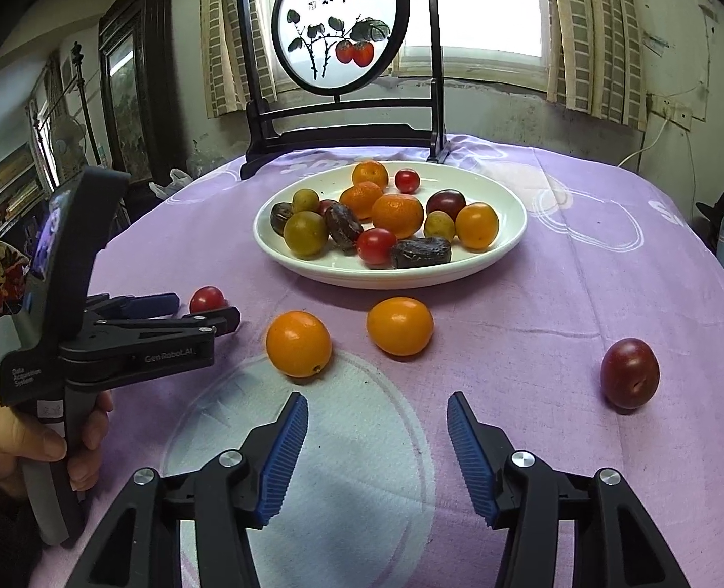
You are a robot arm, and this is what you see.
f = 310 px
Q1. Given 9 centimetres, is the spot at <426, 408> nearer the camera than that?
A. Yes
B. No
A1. B

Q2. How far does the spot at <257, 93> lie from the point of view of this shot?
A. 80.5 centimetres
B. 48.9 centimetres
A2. B

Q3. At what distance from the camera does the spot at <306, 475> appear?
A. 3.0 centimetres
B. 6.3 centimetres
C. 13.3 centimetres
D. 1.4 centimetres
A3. C

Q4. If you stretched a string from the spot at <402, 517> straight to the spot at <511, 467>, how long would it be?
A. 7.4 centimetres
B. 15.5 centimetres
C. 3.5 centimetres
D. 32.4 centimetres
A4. A

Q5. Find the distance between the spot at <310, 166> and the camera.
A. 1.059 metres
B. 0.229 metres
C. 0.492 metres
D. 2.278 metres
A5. C

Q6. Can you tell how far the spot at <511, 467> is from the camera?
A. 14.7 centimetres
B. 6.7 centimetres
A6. B

